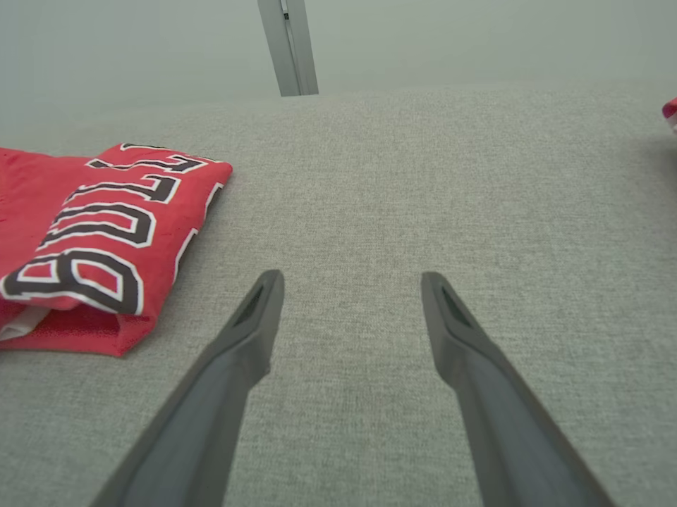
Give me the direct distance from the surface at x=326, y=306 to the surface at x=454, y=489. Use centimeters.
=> 8.6
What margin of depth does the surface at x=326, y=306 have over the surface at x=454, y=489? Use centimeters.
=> 5.2
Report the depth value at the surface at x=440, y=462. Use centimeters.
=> 11.9
